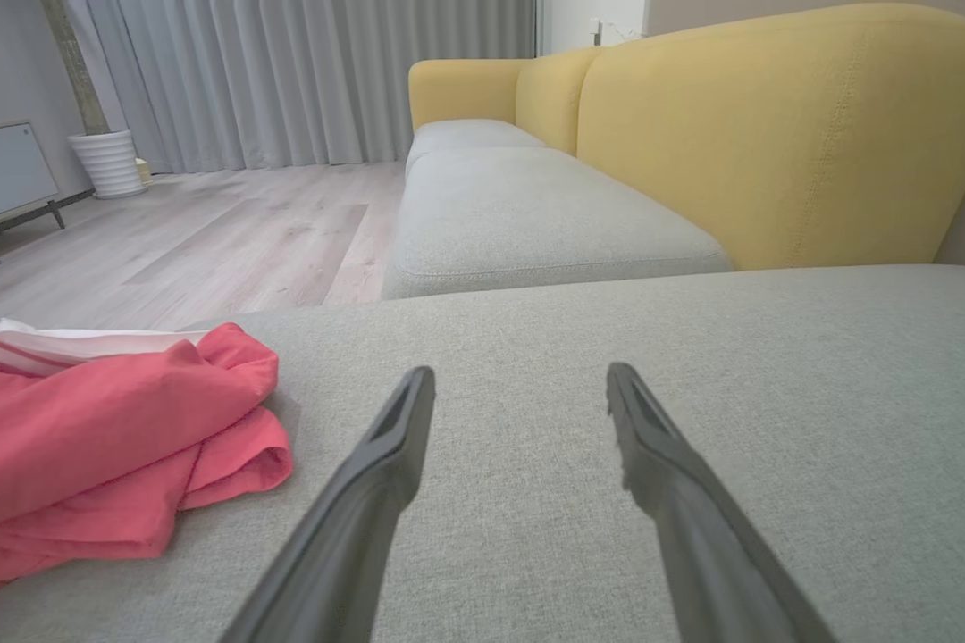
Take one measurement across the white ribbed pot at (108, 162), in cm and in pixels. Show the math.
True size ≈ 29.3 cm
Edge pixels: (86, 170), (136, 154)
Apparent size = √((136 − 86)² + (170 − 154)²) = 52 px
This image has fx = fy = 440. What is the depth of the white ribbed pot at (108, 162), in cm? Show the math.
Depth = focal length × true size ÷ apparent size = 440 × 29.3 ÷ 52 = 247.9 cm
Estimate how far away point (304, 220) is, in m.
2.08
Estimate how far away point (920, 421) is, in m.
0.27
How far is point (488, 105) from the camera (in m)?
2.62
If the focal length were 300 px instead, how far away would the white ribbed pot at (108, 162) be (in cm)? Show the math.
Depth = focal length × true size ÷ apparent size = 300 × 29.3 ÷ 52 = 169.0 cm
